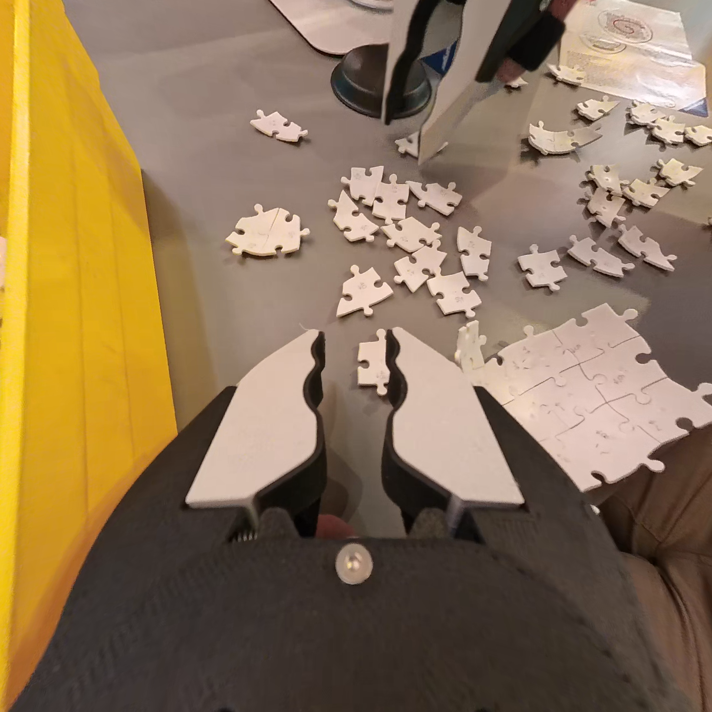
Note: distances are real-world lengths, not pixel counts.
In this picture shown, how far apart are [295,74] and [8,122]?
210 mm

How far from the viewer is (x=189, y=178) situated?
215 mm

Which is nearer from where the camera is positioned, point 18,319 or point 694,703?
point 18,319

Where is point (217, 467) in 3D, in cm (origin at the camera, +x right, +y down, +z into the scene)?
(-3.2, 2.6, 6.8)

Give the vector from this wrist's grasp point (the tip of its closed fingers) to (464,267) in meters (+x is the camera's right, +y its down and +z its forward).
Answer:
(0.073, -0.050, 0.059)

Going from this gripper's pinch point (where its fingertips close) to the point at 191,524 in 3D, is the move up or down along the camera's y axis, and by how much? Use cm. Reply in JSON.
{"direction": "down", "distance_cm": 4.3}

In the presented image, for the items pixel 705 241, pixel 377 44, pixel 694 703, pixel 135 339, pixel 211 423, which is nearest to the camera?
pixel 211 423

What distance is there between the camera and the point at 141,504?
0.200 feet

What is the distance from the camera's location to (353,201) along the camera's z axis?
220 millimetres

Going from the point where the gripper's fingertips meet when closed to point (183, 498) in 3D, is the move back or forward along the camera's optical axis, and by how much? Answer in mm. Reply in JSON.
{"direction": "back", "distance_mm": 81}

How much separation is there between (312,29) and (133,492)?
1.354 ft

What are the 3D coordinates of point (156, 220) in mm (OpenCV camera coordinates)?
(-134, -91, 200)

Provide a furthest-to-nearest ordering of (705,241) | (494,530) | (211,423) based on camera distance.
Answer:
(705,241) > (211,423) > (494,530)

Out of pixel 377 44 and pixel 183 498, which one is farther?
pixel 377 44

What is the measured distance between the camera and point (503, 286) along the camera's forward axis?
0.203 metres

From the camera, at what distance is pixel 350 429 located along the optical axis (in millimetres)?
162

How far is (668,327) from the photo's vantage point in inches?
7.93

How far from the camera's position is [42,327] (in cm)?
7.0

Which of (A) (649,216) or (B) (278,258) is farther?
(A) (649,216)

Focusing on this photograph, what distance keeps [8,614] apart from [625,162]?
0.413 metres

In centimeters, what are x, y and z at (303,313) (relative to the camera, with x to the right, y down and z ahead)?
(-3.2, -2.6, 18.5)

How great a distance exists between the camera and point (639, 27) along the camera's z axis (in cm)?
34.6

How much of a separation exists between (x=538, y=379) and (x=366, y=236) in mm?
143

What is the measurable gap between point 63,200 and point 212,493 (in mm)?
107

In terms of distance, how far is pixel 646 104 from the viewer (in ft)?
0.948

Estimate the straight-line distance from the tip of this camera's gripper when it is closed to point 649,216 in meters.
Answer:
0.272

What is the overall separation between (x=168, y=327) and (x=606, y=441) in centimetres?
24.8
